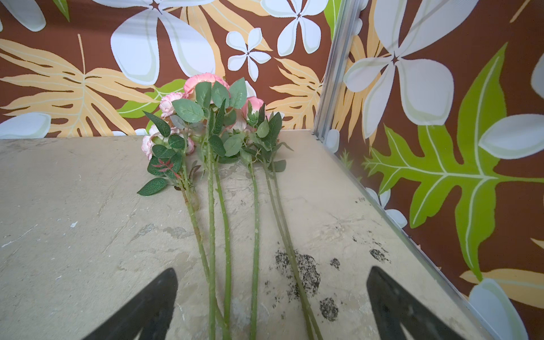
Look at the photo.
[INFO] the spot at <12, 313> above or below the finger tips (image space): below
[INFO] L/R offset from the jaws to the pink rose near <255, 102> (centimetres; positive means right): -3.4
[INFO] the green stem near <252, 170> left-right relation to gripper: left
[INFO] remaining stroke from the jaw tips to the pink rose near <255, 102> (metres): 0.343
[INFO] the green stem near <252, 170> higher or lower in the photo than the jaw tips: higher
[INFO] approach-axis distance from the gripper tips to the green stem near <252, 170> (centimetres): 22.2
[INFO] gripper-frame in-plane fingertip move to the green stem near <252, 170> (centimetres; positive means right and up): (-3.3, -5.6)
